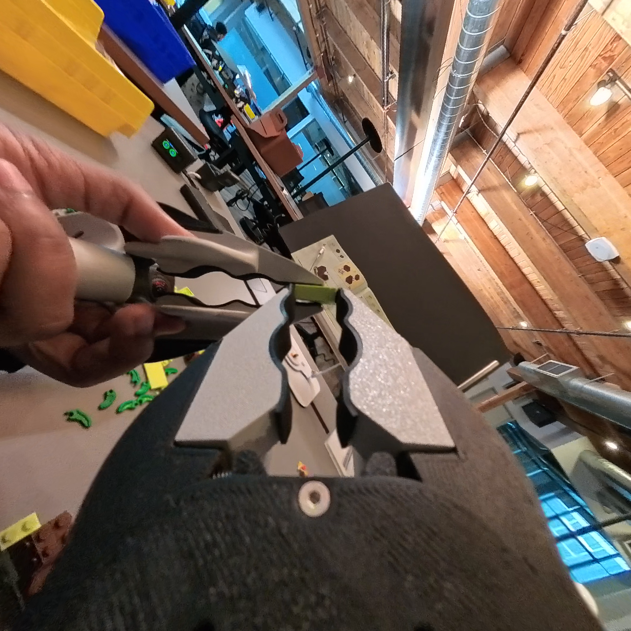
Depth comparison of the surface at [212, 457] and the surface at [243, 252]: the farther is the surface at [243, 252].
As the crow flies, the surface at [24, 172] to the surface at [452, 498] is 0.179 m.
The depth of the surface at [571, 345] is 4.282 m.
